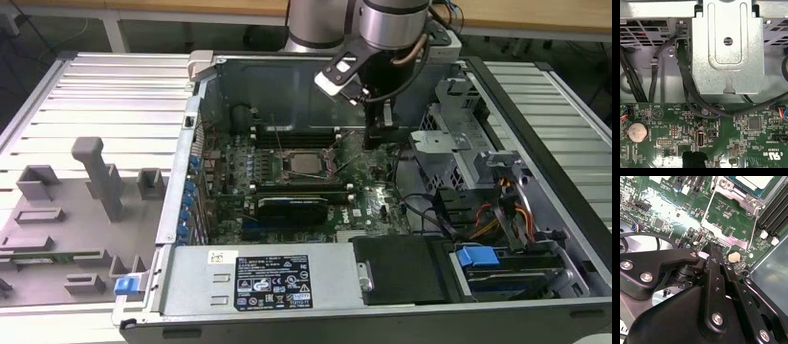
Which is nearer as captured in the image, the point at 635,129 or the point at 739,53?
the point at 739,53

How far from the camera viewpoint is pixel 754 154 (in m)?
0.221

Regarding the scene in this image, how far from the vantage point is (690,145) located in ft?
0.706

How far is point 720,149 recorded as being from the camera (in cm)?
21.8

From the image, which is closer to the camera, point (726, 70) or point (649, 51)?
point (726, 70)

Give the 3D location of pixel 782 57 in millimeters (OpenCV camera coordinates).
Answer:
(89, -30, 244)

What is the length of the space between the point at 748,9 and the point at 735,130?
0.417 ft

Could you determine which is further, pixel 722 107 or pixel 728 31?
pixel 722 107

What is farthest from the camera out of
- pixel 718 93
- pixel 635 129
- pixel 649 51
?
pixel 649 51

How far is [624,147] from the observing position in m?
0.209

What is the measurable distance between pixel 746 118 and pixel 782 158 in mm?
56

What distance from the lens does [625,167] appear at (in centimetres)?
20.8

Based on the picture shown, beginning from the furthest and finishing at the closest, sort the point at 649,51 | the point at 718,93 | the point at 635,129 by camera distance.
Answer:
the point at 649,51 → the point at 635,129 → the point at 718,93

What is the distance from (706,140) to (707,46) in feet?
0.378

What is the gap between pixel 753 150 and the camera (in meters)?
0.221

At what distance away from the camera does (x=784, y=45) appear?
0.775 feet

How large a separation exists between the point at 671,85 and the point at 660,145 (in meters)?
0.066

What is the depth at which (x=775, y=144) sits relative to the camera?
0.224 meters

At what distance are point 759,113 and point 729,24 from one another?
4.61 inches

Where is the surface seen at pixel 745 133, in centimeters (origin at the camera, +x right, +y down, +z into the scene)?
(4.3, 5.3, 22.2)

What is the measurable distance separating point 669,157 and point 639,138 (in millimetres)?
38

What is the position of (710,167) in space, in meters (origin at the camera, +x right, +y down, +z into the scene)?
(0.006, 0.088, 0.216)

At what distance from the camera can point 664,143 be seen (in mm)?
213
